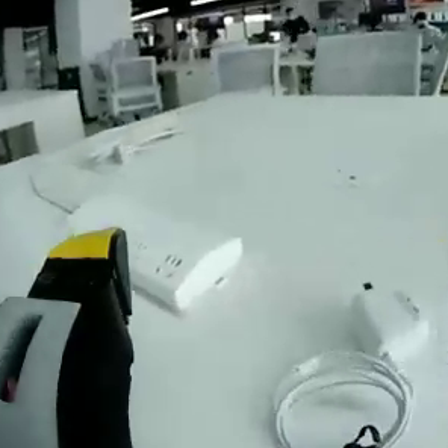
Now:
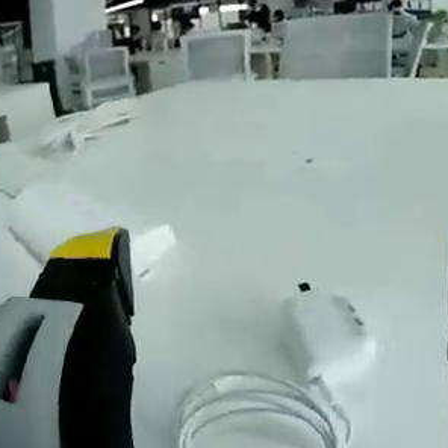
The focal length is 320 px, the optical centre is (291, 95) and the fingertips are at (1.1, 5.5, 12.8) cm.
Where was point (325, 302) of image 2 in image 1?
[387, 296]
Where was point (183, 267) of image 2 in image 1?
[254, 274]
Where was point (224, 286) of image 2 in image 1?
[294, 289]
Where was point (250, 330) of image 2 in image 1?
[322, 324]
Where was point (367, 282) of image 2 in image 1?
[417, 279]
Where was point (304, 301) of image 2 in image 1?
[370, 297]
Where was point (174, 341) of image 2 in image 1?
[256, 337]
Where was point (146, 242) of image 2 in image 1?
[217, 255]
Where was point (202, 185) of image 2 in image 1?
[257, 200]
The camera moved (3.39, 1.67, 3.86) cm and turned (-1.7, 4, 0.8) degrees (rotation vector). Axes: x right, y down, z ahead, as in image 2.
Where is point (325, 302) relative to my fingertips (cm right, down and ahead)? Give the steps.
In image 1: (387, 296)
Lens distortion: too large to triangulate
Depth ≈ 13.2 cm
Right of the camera ≈ 1.6 cm
Down from the camera ≈ 10.1 cm
Offset = (right, down, depth) - fingertips = (1.6, 10.1, 13.2) - (1.1, 5.5, 12.8) = (0.5, 4.6, 0.4) cm
Would closing now pinch that exact spot? no
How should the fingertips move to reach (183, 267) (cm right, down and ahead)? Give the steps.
In image 1: (254, 274)
Lens distortion: too large to triangulate
Depth ≈ 20.8 cm
Right of the camera ≈ -8.2 cm
Down from the camera ≈ 13.1 cm
Offset = (right, down, depth) - fingertips = (-8.2, 13.1, 20.8) - (1.1, 5.5, 12.8) = (-9.3, 7.6, 8.0) cm
Would closing now pinch that exact spot? no
